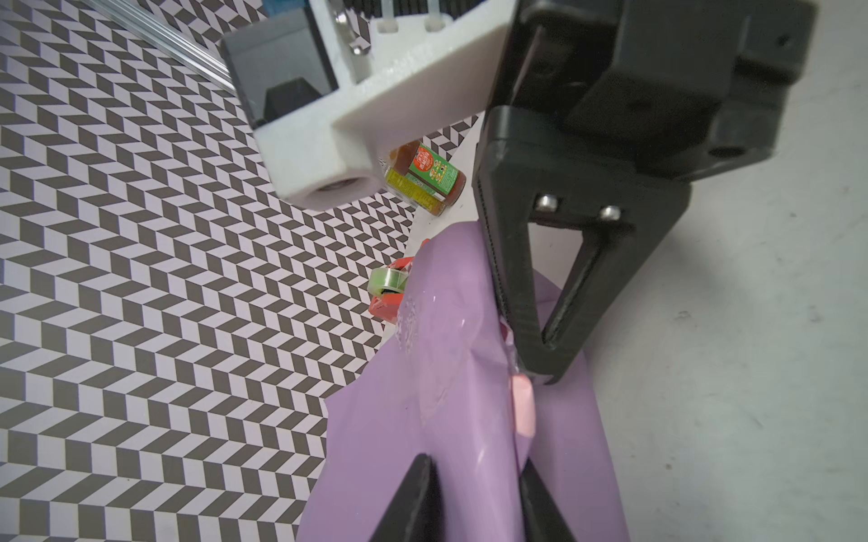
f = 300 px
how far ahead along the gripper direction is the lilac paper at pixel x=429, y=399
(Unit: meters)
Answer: 0.019 meters
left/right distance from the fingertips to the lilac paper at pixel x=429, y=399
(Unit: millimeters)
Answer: 10 millimeters left
